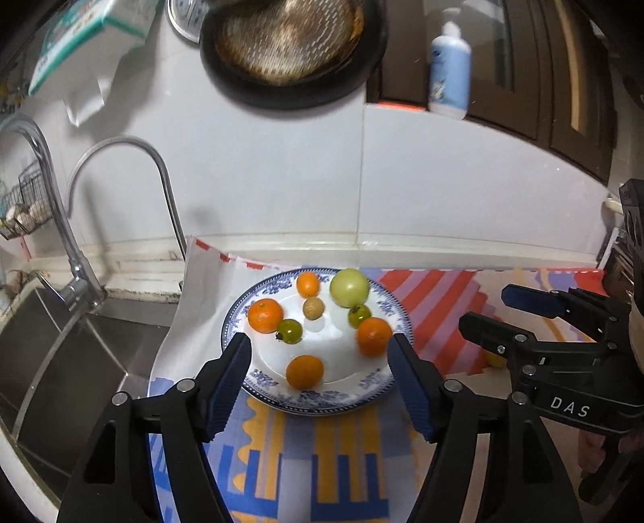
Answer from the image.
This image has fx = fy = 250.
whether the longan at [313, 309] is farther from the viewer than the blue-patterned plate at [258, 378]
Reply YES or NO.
YES
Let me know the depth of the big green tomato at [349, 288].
about 29.2 cm
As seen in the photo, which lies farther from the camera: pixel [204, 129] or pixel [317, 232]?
pixel [317, 232]
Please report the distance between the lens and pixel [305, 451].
about 17.1 cm
